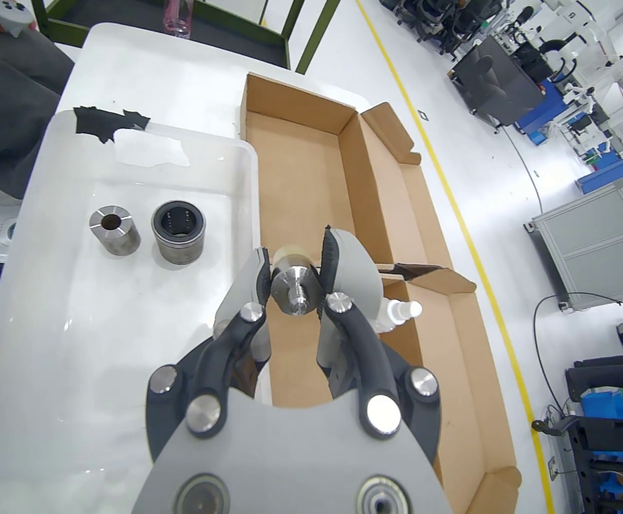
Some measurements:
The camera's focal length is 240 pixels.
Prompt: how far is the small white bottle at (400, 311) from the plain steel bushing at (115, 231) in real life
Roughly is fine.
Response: 30 centimeters

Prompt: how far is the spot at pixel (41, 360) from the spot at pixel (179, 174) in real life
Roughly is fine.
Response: 24 centimeters

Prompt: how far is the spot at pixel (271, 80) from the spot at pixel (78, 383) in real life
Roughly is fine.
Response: 47 centimeters

